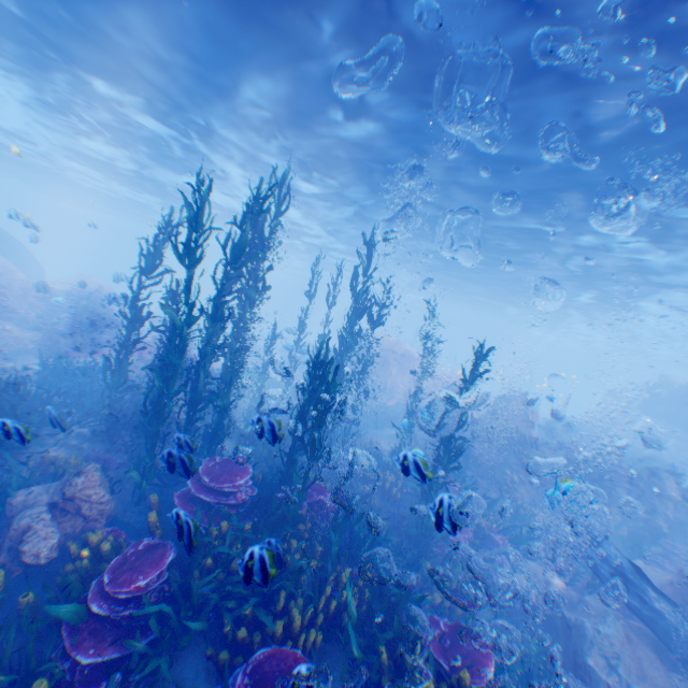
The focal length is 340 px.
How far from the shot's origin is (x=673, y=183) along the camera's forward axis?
1097cm

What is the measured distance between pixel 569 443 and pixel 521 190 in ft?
35.9

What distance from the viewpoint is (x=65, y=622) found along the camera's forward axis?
15.3ft

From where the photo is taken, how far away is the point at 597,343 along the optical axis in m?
51.5

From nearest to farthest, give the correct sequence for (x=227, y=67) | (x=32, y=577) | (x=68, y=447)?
(x=32, y=577)
(x=68, y=447)
(x=227, y=67)

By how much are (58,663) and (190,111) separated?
1776 cm

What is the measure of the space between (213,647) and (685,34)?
13.3m

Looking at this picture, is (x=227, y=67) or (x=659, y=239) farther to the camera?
(x=659, y=239)

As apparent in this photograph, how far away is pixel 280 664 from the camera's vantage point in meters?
4.34

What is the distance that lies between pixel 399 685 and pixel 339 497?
16.6 feet

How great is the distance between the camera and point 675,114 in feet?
27.6

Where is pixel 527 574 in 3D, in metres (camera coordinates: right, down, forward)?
(5.46, 6.87, 10.25)

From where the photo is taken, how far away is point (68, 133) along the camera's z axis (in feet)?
72.2

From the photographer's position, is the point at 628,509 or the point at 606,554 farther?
the point at 628,509

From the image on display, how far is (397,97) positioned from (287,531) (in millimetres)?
12176

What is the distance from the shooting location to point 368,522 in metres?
9.12

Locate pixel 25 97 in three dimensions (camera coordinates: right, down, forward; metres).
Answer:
(-16.76, -12.98, 18.09)

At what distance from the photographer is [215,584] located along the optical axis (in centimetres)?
539

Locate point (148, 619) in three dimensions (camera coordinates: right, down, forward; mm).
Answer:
(-2845, 4020, 5016)

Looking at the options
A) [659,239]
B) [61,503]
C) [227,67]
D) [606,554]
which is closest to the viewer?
[61,503]

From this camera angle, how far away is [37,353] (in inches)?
681

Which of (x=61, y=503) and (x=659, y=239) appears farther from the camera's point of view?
(x=659, y=239)

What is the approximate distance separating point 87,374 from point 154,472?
27.8ft
